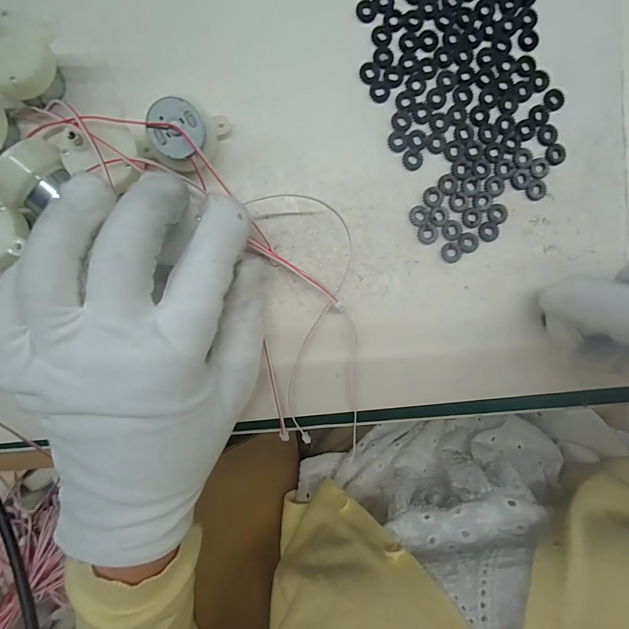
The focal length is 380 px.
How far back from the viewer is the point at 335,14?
194mm

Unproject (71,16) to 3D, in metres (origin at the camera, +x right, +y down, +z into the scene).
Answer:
(-0.121, -0.148, 0.188)

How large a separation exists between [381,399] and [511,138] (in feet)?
0.501

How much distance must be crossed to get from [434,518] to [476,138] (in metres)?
0.225

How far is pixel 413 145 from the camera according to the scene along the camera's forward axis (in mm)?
199

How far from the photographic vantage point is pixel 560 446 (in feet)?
1.069

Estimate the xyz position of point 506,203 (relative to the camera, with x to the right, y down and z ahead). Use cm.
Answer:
(10.2, -5.9, 20.3)

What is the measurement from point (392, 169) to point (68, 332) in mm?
167

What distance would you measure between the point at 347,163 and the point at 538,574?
22.6 cm

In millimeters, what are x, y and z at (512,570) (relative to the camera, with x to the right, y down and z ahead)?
(100, 130, 190)

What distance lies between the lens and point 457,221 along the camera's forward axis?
201 mm

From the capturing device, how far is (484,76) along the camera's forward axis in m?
0.200

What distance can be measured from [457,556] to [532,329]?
0.133m

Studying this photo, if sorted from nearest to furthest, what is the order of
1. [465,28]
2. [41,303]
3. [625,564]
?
1. [41,303]
2. [625,564]
3. [465,28]

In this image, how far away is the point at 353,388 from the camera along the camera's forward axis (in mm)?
200

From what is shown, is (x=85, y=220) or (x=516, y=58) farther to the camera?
(x=516, y=58)

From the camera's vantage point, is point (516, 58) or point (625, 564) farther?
point (516, 58)

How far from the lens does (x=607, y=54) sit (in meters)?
0.204

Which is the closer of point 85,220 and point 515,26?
point 85,220

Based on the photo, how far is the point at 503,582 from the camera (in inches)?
7.33

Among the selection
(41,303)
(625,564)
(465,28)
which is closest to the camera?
(41,303)

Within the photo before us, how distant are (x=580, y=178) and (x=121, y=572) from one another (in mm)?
305

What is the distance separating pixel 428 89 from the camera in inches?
7.81
